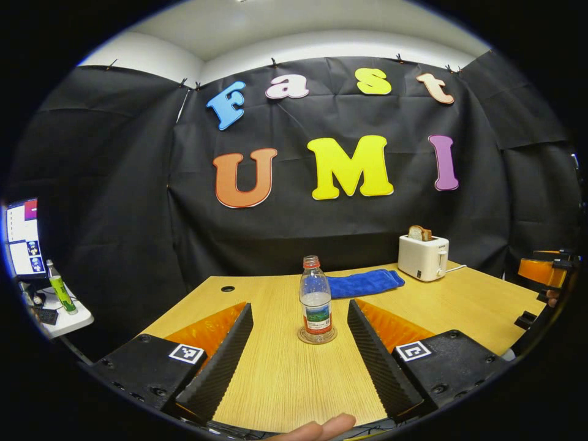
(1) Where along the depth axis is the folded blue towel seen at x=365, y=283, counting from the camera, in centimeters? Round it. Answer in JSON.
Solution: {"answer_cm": 56}
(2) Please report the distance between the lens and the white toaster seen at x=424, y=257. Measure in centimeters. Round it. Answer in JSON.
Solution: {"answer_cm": 53}
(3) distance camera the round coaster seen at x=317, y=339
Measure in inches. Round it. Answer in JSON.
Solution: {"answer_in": 13}
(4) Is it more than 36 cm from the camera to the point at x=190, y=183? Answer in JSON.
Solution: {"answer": true}
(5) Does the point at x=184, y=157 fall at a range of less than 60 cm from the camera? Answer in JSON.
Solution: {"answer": false}
